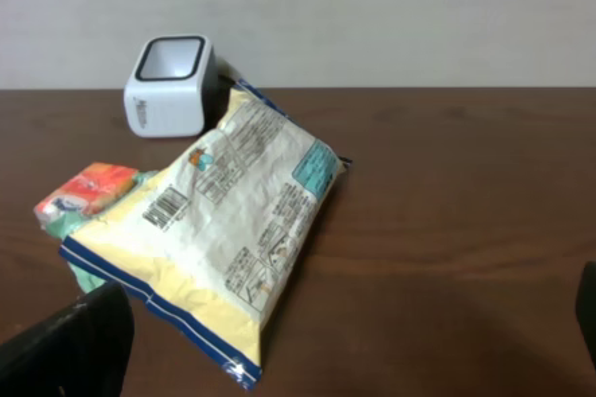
The snack bag located at (195, 241) sits 7.3 in from the gripper's fingertips.
